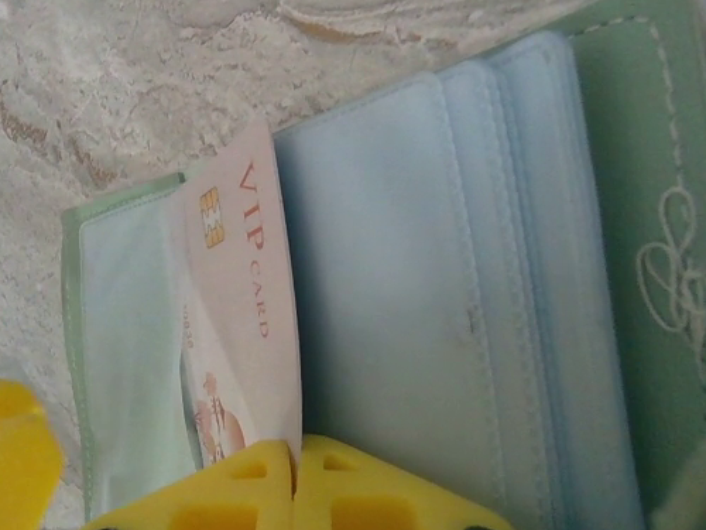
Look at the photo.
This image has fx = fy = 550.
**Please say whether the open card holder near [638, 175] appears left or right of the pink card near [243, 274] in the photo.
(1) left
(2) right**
(2) right

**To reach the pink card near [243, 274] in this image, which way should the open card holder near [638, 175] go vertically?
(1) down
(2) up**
(1) down

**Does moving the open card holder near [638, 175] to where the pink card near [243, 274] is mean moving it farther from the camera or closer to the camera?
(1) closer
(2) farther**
(2) farther

